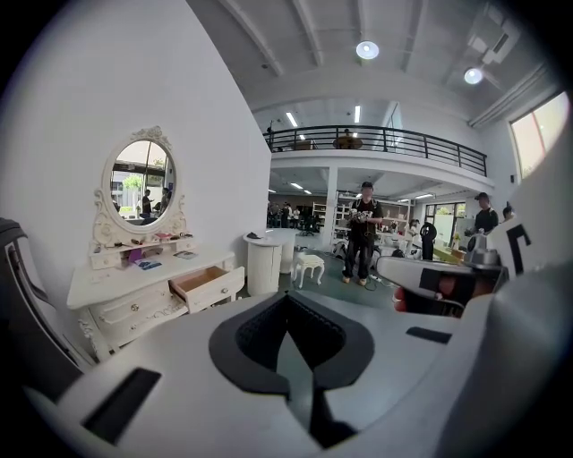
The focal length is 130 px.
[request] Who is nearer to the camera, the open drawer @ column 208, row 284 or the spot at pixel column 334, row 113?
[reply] The open drawer @ column 208, row 284.
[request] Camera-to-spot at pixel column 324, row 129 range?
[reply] Roughly 11.5 ft.
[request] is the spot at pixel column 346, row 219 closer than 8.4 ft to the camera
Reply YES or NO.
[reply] NO.
